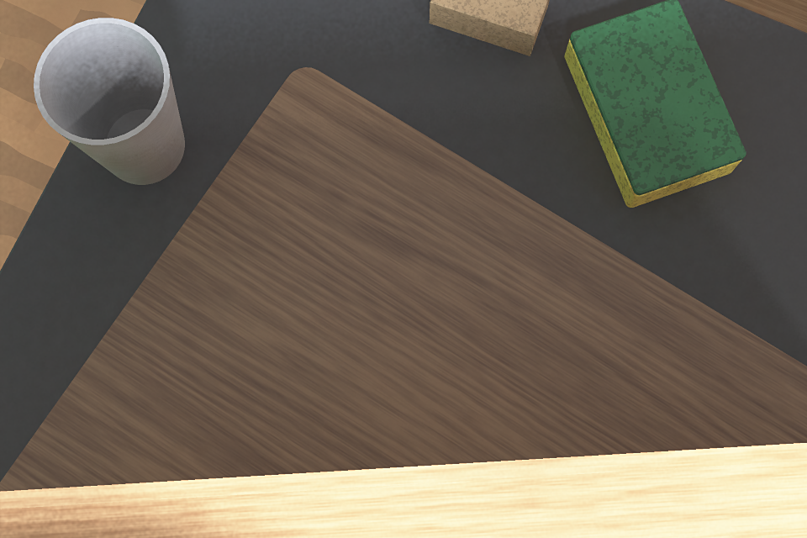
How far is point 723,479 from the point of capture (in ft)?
0.899

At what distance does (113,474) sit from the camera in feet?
2.230

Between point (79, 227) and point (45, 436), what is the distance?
12.5cm

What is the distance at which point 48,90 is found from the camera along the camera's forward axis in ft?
2.093

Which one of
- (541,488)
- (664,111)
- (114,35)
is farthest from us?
(664,111)

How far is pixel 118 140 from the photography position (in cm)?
61.9

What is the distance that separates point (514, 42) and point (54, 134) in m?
1.022

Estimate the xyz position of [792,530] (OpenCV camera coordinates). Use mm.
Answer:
(88, 59, 271)

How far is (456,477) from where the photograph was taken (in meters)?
0.275

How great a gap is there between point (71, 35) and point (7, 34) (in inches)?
42.41

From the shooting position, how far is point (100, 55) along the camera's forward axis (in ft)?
2.176

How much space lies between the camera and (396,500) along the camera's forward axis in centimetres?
27.3

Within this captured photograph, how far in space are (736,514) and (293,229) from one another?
18.47 inches

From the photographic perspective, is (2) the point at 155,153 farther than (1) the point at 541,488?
Yes

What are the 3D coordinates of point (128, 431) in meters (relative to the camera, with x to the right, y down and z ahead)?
(-0.158, 0.093, 0.685)

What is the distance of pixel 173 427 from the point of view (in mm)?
686

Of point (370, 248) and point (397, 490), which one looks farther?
point (370, 248)
